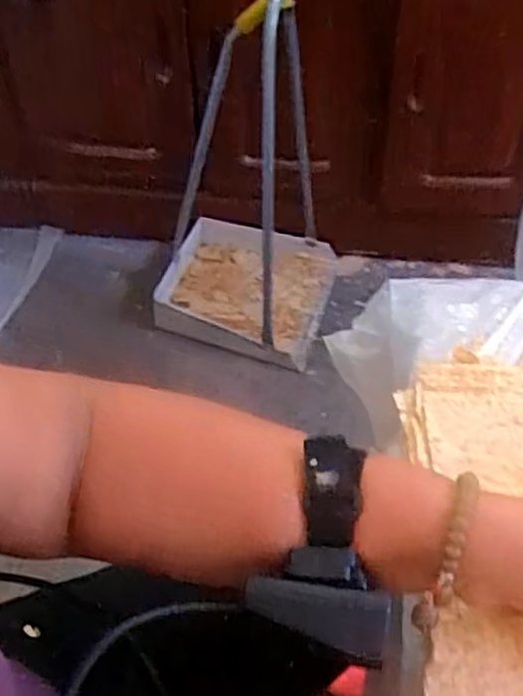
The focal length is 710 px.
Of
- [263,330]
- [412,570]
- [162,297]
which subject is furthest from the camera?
[162,297]

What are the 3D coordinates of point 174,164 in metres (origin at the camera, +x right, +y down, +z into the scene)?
(-0.158, -0.332, 1.328)

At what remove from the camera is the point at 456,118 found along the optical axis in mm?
1094

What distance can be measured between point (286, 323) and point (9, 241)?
59.8 cm

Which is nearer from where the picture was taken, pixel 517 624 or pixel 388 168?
pixel 517 624

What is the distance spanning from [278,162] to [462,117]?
0.348 metres

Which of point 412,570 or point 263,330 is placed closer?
point 412,570

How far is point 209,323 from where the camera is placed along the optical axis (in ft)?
4.164

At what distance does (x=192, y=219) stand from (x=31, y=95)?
1.202ft

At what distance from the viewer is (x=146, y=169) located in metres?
1.323

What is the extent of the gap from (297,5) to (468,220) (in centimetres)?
54.3

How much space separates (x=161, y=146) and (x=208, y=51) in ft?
0.705

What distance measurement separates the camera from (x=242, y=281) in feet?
4.667

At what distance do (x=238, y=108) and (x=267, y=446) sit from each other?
3.104 feet

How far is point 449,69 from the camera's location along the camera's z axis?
1020 millimetres

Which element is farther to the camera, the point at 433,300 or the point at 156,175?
the point at 156,175

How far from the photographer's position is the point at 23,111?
128.9cm

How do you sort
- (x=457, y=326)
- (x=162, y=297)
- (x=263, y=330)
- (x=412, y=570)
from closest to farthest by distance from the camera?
(x=412, y=570), (x=457, y=326), (x=263, y=330), (x=162, y=297)

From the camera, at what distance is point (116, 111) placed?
1.248m

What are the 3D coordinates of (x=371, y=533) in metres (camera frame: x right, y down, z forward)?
(0.055, 0.093, 0.346)

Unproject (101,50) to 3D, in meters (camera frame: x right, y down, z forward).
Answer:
(-0.251, -0.468, 1.170)

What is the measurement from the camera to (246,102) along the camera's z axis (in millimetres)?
1168

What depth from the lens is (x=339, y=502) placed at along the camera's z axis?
339 millimetres
